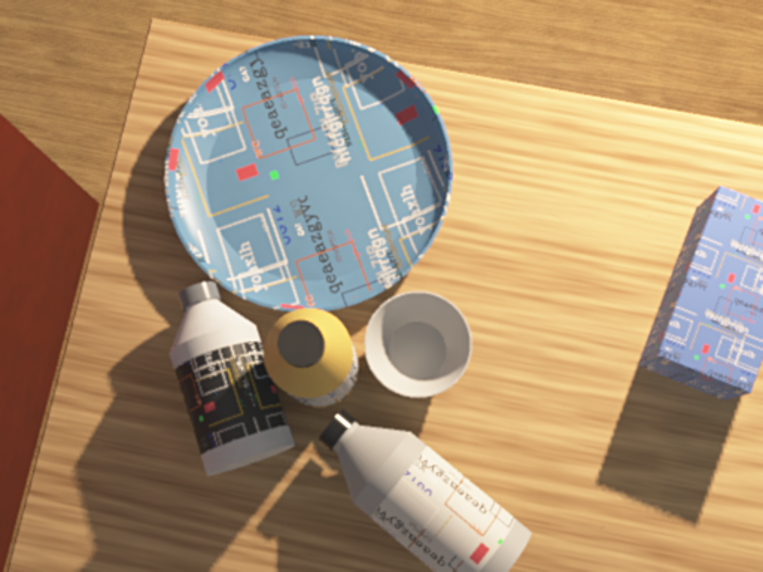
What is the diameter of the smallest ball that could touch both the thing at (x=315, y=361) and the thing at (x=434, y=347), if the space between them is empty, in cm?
About 0.7 cm.
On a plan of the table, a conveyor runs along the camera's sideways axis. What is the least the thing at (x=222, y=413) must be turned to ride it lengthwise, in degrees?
About 71°.
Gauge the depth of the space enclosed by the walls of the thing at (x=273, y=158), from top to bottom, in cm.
About 2.1 cm.
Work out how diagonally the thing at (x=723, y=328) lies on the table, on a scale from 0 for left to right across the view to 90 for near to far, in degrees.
About 67°.
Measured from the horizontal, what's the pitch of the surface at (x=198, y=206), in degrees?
About 24°.
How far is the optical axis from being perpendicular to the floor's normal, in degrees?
About 79°.
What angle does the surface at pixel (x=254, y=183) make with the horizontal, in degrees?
About 0°.
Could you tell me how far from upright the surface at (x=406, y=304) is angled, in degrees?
About 23°.
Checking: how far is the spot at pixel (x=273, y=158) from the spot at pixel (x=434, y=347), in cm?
About 20.4 cm.
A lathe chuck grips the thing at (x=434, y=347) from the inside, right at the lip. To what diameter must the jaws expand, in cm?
About 7.8 cm.
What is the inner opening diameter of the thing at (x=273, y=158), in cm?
About 22.5 cm.
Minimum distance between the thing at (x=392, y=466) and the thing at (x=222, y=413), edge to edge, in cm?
About 1.8 cm.
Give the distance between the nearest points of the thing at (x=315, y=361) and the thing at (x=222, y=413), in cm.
About 0.4 cm.
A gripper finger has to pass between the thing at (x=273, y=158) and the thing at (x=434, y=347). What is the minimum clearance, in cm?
About 1.5 cm.
